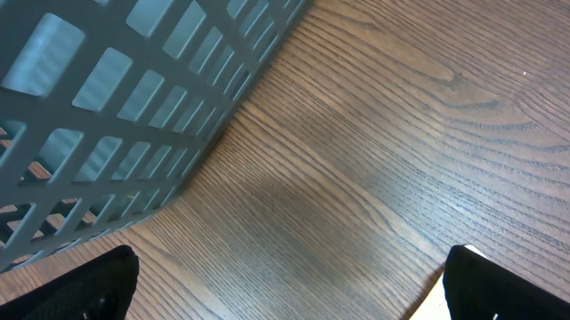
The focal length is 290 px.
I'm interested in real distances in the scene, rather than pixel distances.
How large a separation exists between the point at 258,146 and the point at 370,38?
14.0 cm

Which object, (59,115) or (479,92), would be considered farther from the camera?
(479,92)

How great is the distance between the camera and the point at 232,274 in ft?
0.87

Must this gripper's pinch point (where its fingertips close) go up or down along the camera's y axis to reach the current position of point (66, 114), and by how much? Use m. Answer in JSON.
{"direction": "up", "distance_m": 0.051}

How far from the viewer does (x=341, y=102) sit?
25.8cm

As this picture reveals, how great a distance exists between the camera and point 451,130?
23.7 centimetres

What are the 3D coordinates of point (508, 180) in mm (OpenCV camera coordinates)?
(175, 15, 225)

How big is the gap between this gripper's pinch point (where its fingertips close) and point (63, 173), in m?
0.10

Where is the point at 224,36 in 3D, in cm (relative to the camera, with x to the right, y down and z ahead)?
(-3.4, -7.0, 16.2)

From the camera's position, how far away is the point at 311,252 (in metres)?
0.25

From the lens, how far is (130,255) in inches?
3.62

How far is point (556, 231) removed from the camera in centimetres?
21.6

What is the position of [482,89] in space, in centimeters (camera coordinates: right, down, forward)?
(16.1, -5.9, 23.5)

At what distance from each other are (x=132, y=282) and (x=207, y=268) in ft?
0.62

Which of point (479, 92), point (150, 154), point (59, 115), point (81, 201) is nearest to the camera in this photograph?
point (59, 115)

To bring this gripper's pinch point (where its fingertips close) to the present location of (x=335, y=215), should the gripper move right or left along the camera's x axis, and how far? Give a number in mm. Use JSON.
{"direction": "right", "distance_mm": 44}

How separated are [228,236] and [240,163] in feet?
0.23

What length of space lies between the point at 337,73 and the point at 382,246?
156mm

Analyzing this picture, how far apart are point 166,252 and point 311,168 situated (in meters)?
0.16

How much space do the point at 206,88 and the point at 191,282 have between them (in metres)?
0.19

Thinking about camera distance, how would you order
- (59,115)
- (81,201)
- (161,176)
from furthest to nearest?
1. (161,176)
2. (81,201)
3. (59,115)

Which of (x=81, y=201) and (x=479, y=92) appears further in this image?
(x=479, y=92)

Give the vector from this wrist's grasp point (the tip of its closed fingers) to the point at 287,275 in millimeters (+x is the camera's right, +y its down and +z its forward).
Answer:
(2, 67, 159)

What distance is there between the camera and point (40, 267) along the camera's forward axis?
0.31m

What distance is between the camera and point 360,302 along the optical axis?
0.24m

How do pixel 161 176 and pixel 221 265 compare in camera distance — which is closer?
pixel 161 176

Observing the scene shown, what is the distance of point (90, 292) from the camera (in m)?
0.07
